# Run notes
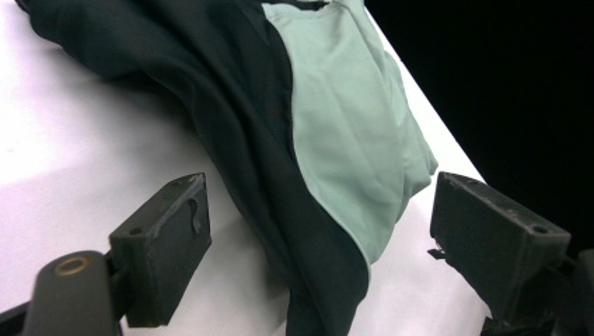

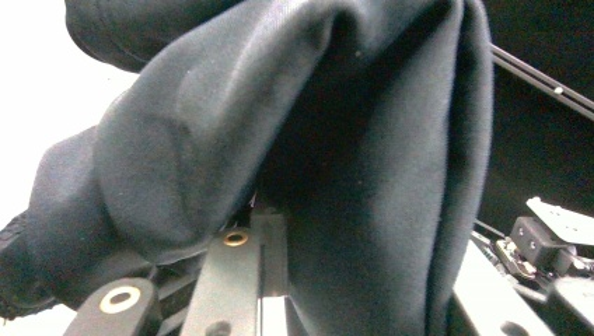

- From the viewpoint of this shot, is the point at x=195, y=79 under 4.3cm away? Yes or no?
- no
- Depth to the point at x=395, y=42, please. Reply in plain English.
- The camera is separated from the point at x=395, y=42 by 5.6cm.
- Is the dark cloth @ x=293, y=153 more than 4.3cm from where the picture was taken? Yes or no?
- yes
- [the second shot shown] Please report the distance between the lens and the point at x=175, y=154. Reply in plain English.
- Along the camera's viewing axis, the point at x=175, y=154 is 7.5cm out.
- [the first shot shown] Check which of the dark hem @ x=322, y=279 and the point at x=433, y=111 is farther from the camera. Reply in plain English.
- Between the dark hem @ x=322, y=279 and the point at x=433, y=111, the greater distance from the camera belongs to the point at x=433, y=111.
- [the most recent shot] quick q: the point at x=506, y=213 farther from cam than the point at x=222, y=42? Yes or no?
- yes
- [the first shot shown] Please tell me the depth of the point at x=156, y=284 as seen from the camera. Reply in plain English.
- The camera is separated from the point at x=156, y=284 by 6.5cm.
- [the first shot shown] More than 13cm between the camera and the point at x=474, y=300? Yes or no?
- yes
